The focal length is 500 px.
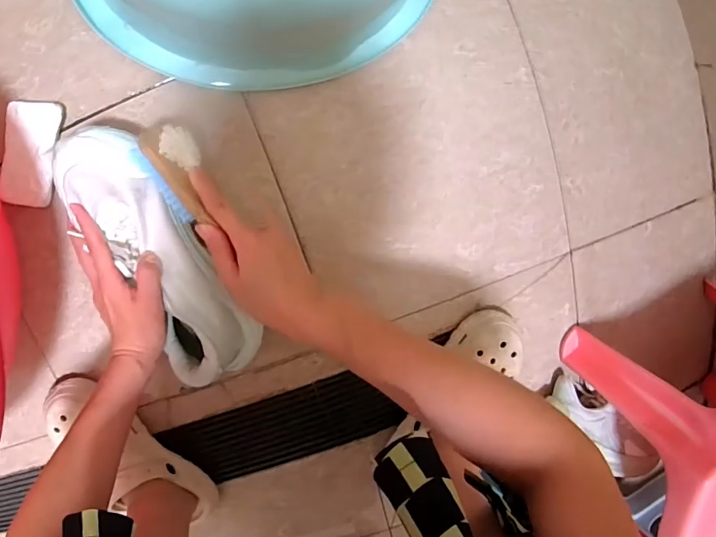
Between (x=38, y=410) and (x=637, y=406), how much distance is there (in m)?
0.727

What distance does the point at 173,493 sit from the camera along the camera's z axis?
48.0 centimetres

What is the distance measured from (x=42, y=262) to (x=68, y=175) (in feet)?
0.440

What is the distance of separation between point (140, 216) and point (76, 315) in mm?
168

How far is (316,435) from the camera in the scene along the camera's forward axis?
1.872ft

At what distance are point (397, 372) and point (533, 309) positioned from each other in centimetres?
31.5

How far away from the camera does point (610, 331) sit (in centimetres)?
62.8

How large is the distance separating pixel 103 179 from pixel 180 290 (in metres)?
0.119

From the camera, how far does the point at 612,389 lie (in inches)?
21.50

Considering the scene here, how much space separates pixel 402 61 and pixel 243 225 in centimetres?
24.3

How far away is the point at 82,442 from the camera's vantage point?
0.320 meters

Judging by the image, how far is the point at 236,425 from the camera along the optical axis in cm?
54.3

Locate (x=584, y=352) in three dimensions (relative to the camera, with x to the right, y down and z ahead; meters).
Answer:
(0.302, 0.098, 0.590)

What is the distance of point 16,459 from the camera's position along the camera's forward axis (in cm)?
48.0

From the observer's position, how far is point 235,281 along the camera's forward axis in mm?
392

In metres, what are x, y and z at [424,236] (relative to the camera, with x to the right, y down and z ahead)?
(0.072, -0.034, 0.525)

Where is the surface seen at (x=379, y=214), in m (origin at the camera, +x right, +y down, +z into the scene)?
(0.024, -0.055, 0.511)

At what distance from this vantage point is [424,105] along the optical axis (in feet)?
1.626
